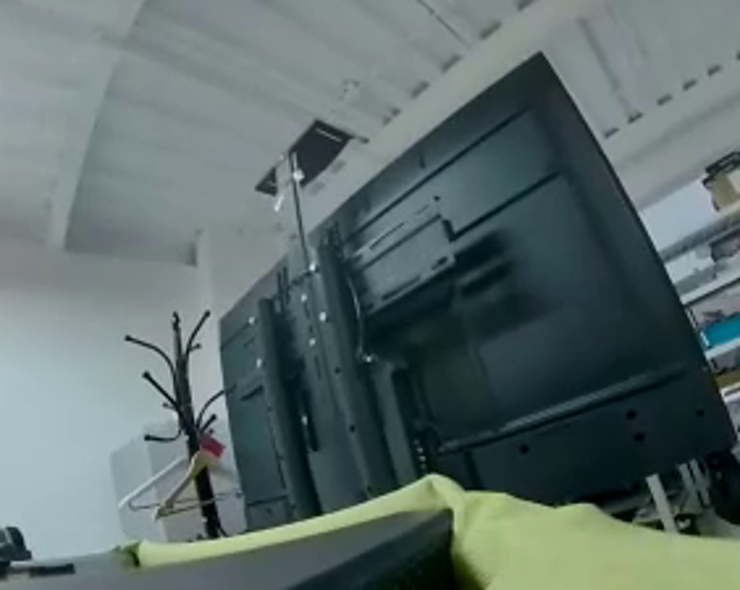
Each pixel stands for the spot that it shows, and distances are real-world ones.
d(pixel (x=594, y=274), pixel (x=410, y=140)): 2.0 m
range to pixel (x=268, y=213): 2.9 m
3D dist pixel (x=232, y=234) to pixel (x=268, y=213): 0.3 m
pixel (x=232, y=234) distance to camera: 2.9 m
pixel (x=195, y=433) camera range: 1.2 m
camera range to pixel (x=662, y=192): 2.7 m
